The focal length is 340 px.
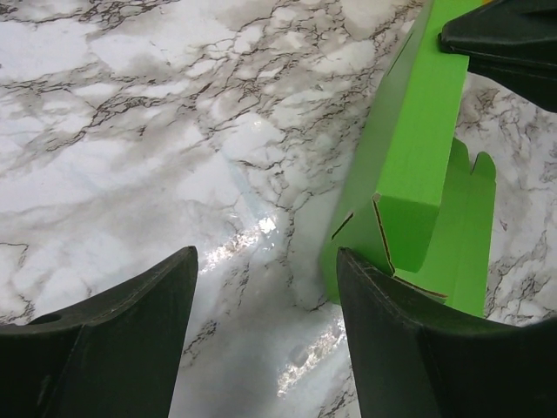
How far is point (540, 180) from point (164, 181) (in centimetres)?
32.4

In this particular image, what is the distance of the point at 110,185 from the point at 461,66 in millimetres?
181

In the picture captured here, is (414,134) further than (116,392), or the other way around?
(414,134)

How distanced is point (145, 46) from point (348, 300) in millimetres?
201

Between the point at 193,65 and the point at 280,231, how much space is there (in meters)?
0.12

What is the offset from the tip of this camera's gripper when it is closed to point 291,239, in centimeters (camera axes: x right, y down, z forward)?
(1.3, -0.3, 5.5)

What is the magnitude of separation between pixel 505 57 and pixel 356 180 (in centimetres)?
8.5

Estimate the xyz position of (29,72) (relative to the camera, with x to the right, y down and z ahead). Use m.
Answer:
(-0.139, -0.078, 0.187)

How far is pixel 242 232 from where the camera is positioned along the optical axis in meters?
0.20

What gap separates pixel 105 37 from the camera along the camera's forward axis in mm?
210

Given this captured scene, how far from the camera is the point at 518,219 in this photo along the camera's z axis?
27.9 centimetres

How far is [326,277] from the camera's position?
0.641 ft

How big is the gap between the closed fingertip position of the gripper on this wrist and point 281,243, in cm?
5.3

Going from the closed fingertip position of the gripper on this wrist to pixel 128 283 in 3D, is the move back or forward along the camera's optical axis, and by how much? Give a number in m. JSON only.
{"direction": "back", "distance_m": 0.048}

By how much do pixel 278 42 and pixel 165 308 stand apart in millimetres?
223

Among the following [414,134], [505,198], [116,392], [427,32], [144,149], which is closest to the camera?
[116,392]

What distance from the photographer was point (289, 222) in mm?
208

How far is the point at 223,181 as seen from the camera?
20.3 centimetres

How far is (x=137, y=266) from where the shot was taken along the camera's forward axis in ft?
0.56

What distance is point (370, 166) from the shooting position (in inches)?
6.17

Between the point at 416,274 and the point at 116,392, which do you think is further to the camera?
the point at 416,274

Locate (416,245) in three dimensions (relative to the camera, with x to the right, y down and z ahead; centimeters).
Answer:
(5.2, 1.2, 13.1)

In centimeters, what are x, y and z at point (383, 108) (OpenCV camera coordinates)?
(5.7, -5.9, 19.0)

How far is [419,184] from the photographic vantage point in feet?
0.41

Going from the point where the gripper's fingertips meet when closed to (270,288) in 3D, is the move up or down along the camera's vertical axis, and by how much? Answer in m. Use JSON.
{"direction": "down", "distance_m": 0.023}

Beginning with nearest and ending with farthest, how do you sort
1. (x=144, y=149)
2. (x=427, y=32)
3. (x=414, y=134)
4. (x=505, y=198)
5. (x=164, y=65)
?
1. (x=414, y=134)
2. (x=427, y=32)
3. (x=144, y=149)
4. (x=164, y=65)
5. (x=505, y=198)

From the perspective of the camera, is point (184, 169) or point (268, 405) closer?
point (268, 405)
